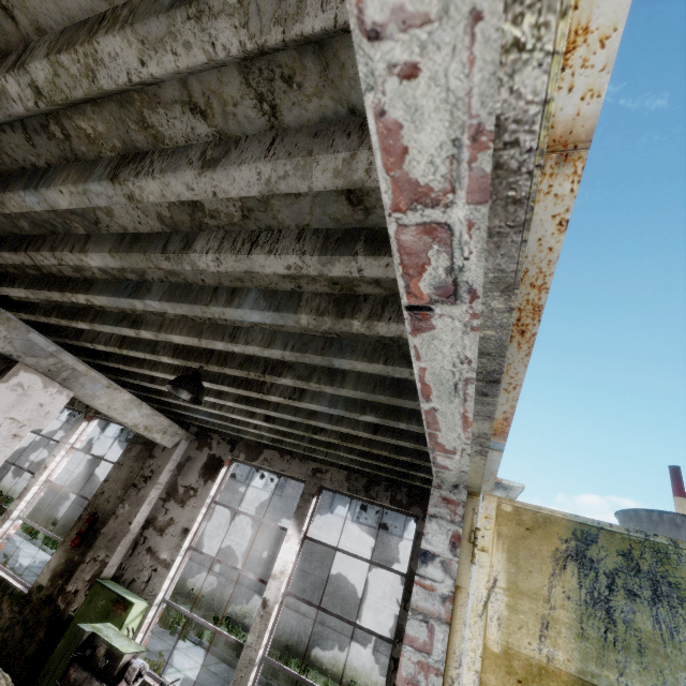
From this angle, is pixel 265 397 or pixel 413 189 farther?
pixel 265 397

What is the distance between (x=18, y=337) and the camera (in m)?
4.34

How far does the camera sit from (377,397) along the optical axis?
309cm

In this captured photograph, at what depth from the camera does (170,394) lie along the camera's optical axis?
584 centimetres

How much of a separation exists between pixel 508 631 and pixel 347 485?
411cm

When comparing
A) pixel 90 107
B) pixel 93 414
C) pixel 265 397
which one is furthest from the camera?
pixel 93 414

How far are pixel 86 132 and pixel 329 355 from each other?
2.04m

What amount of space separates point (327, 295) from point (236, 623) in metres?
16.5

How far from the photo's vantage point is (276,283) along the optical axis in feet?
8.17

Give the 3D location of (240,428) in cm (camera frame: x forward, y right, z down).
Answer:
(588, -175, 146)

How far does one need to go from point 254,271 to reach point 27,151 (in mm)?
1669

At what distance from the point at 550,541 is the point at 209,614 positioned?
15261mm

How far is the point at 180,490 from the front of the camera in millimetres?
6492

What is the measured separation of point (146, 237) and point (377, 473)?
443cm

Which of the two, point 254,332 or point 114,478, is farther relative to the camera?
point 114,478

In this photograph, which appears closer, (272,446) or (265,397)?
(265,397)

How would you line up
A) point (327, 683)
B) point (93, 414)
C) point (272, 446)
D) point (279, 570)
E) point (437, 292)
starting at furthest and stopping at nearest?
point (327, 683), point (93, 414), point (272, 446), point (279, 570), point (437, 292)

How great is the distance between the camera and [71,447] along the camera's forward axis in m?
8.02

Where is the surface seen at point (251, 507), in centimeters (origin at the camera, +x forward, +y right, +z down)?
(1616, -432, 775)

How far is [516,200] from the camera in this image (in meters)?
0.67

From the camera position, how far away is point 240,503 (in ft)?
53.9

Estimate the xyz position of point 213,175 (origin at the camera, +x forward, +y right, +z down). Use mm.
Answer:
(1665, -627, -814)

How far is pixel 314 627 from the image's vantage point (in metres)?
12.8
